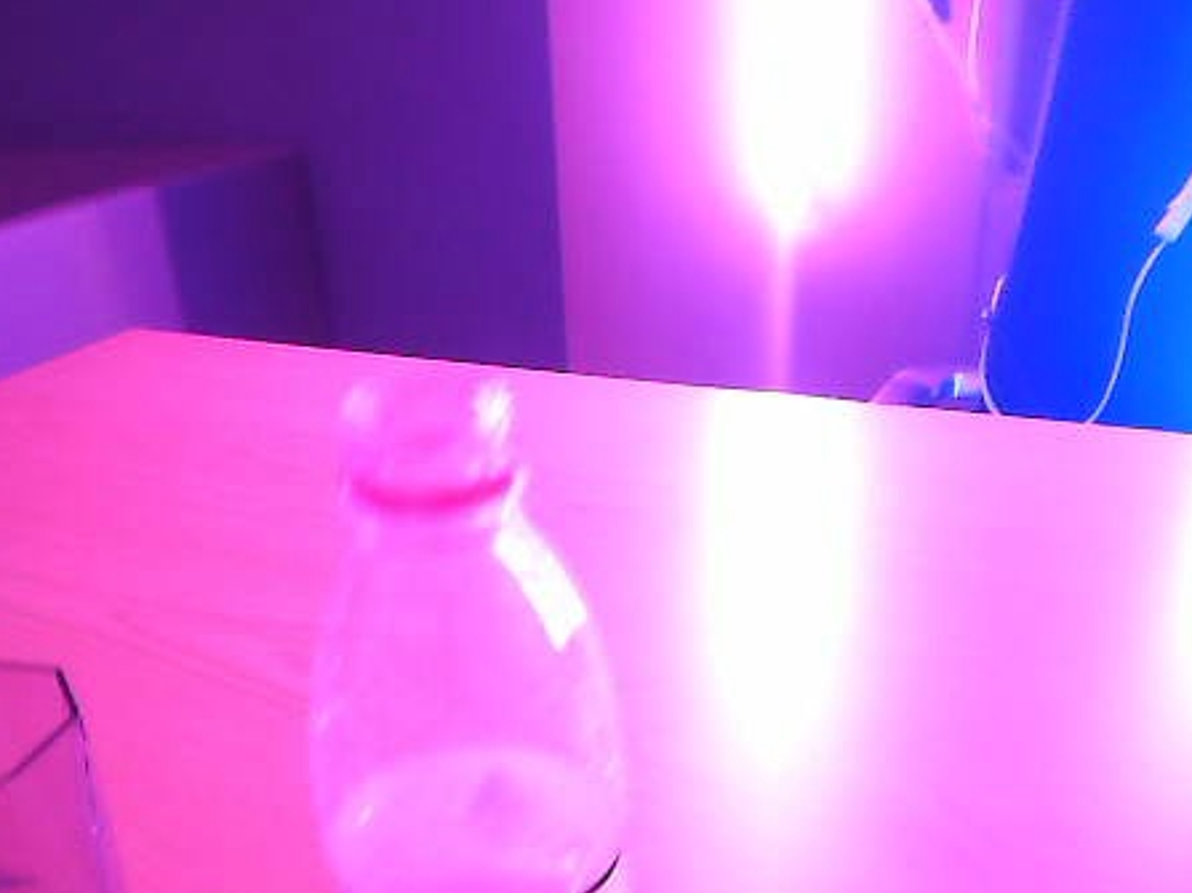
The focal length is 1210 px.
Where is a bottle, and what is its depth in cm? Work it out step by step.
Position in the image: (465, 758)
Opposite edges: (324, 826), (623, 788)
Apparent size = sqrt((623 - 324)**2 + (826 - 788)**2) = 301 px
Actual size ~ 6.0 cm
Distance = focal length * actual size / apparent size = 1210 * 6.0 / 301 = 24.1 cm
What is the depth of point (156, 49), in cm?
231.0
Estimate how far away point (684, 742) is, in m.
0.500
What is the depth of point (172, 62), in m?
2.305
